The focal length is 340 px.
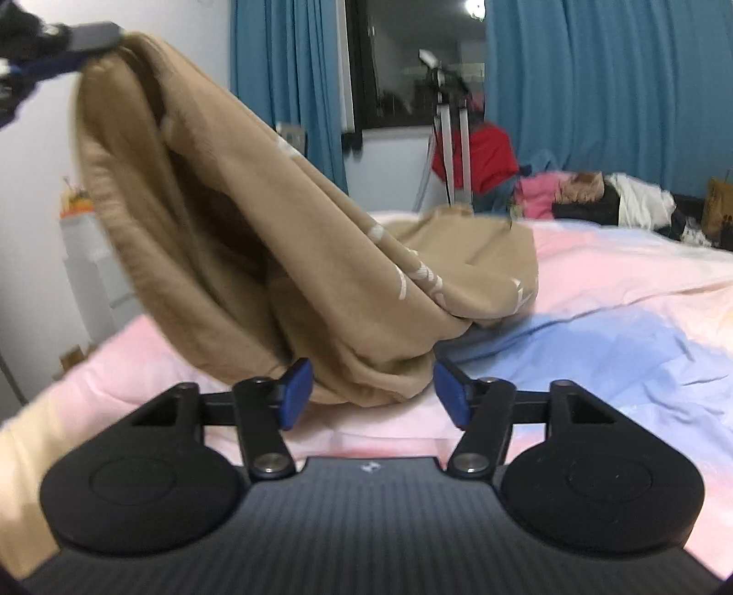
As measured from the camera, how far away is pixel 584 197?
42.64 inches

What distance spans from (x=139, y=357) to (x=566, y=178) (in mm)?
1640

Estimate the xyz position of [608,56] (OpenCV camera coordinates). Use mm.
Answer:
(1123, -1088, 1061)

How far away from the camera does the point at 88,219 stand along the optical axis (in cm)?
82.5

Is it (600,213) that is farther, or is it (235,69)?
(235,69)

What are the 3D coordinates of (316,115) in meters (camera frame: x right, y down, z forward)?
(-0.317, -0.929, 1.697)

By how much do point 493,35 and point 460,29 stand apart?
1.049 feet

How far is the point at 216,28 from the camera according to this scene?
1517mm

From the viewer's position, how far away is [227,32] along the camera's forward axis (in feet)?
5.26

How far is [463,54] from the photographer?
150.2cm

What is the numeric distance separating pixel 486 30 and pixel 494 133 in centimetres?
61.6

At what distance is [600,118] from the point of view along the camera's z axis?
4.056 feet

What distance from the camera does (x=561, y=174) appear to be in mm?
1361

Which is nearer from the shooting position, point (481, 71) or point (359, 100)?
point (481, 71)

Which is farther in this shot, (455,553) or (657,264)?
(657,264)

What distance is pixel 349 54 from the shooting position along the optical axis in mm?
1683

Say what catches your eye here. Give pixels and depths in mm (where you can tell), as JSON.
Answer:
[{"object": "tan garment", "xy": [284, 256]}, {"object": "bed", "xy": [618, 320], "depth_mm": 332}]

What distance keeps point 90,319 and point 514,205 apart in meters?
1.85
